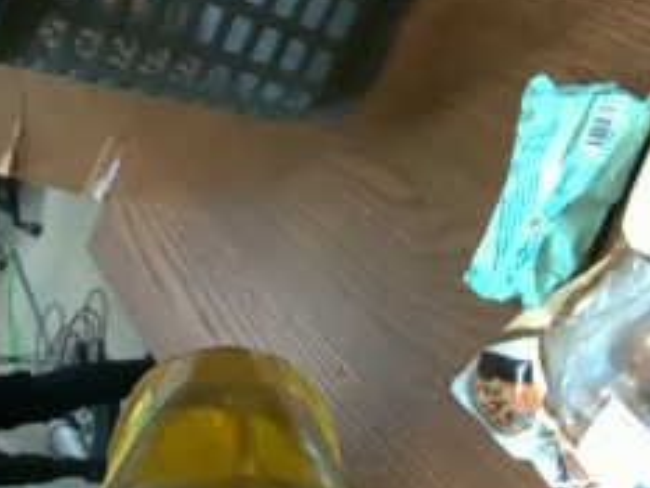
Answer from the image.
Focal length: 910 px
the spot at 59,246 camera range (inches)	107.5
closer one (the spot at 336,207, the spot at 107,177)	spot at 336,207
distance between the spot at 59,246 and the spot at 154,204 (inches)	77.1
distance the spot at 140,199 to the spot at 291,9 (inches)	14.9
